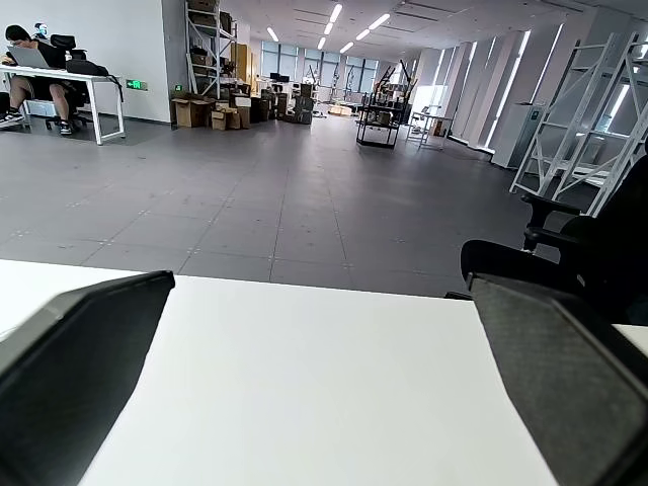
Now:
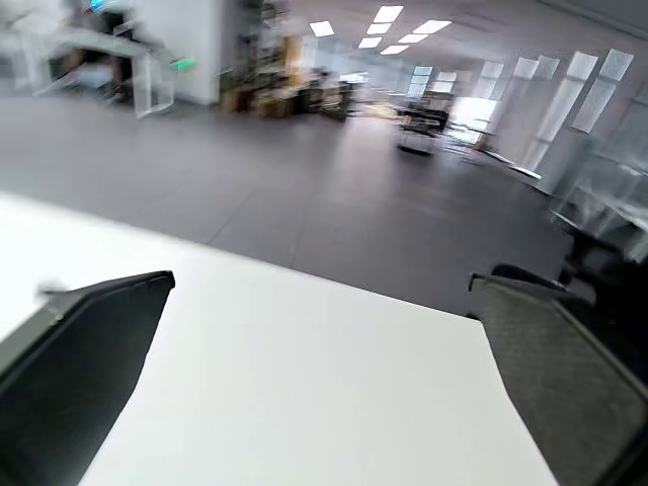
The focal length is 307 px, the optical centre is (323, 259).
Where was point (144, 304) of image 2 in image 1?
on the gripper
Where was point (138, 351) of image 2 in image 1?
on the gripper
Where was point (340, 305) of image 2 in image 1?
[316, 303]
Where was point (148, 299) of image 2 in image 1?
on the gripper
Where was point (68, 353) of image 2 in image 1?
on the gripper
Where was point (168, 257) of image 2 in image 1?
hidden
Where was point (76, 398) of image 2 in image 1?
on the gripper
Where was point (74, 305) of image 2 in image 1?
on the gripper
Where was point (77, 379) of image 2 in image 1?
on the gripper
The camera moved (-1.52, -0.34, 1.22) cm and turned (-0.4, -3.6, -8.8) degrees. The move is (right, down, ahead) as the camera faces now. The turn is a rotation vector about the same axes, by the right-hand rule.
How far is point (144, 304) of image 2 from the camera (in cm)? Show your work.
Match in image 1: it moves with the camera, so can't triangulate
Depth by eye ≈ 8.4 cm
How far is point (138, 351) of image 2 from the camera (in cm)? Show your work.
Match in image 1: it moves with the camera, so can't triangulate
Depth by eye ≈ 8.1 cm
